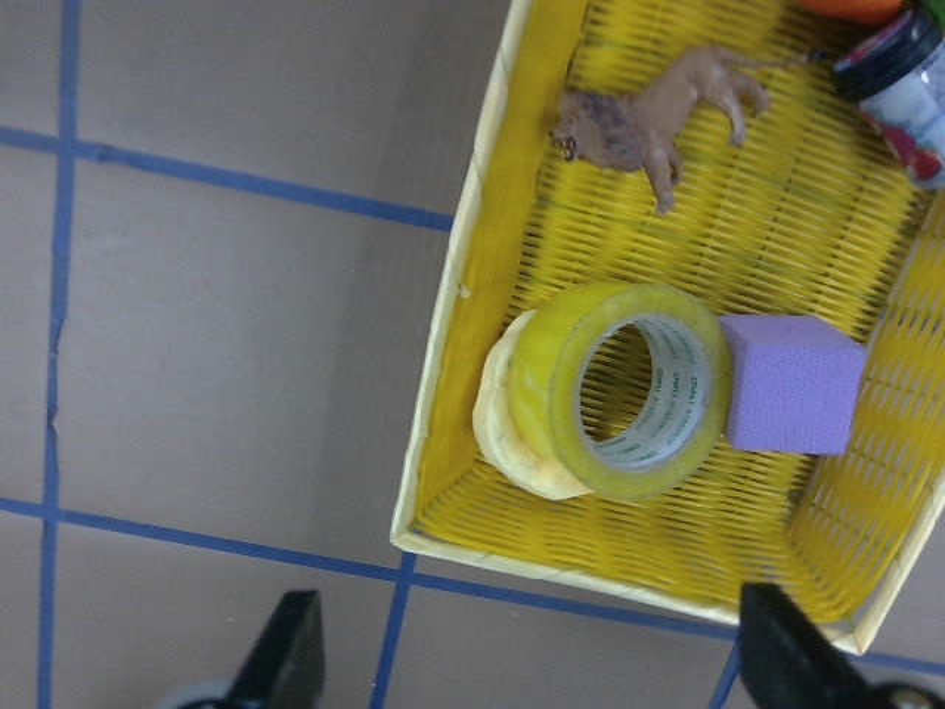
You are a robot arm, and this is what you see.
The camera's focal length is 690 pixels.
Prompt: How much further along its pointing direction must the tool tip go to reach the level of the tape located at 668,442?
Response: 20.6 cm

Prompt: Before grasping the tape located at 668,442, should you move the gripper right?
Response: Yes

